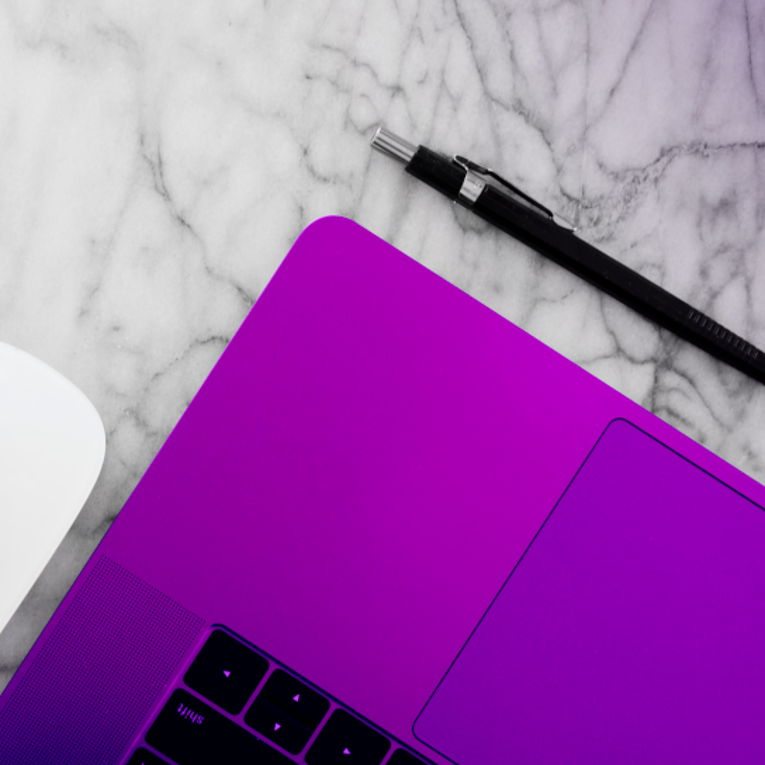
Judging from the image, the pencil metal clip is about 1.6in long.
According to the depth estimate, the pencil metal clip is 11.1in from the camera.
